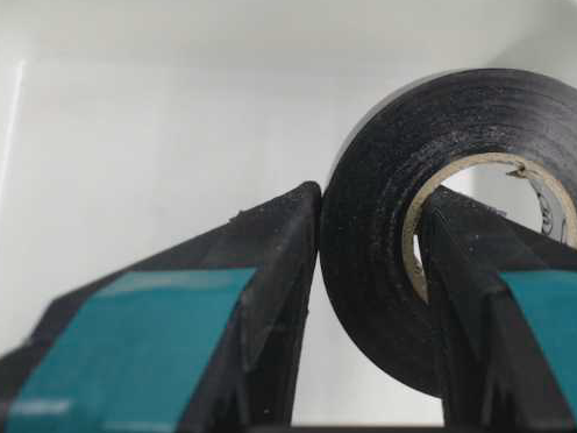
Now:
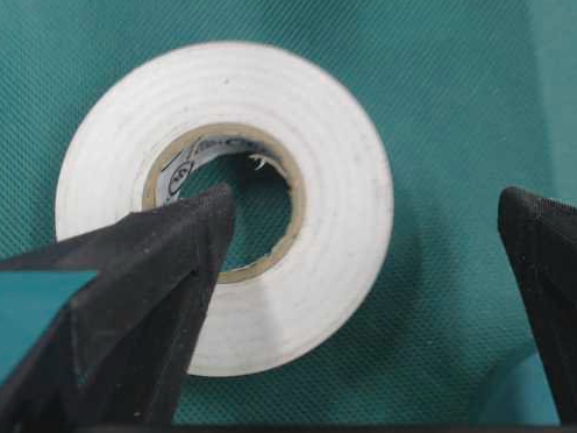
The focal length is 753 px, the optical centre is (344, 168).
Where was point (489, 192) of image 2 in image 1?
out of view
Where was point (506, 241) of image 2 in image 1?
on the gripper
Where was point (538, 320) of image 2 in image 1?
on the gripper
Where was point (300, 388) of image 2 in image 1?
out of view
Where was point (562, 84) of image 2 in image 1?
out of view
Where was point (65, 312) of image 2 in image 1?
on the gripper
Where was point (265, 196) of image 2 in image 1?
out of view
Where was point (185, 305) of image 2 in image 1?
on the gripper
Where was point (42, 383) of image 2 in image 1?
on the gripper
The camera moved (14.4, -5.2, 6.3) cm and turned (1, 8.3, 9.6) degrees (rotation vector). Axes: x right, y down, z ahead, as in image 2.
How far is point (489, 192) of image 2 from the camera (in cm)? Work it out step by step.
Same point in image 1: out of view, so can't triangulate
Depth by eye ≈ 18.8 cm
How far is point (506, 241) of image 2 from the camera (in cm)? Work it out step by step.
Same point in image 1: it moves with the camera, so can't triangulate
Depth by eye ≈ 16.3 cm
